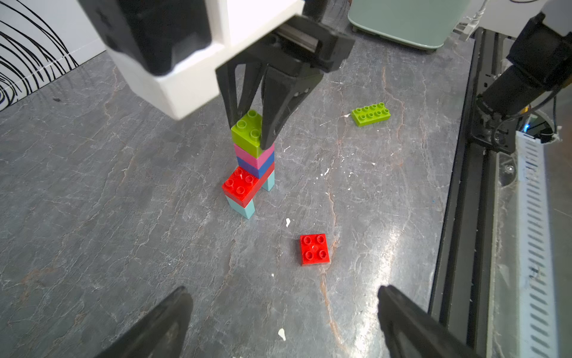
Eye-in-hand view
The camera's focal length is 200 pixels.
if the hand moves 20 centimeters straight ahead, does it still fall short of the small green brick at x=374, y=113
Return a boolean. true
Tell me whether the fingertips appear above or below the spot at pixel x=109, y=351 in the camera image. above
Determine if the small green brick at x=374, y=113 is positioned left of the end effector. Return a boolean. false
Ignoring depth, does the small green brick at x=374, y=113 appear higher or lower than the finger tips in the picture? higher
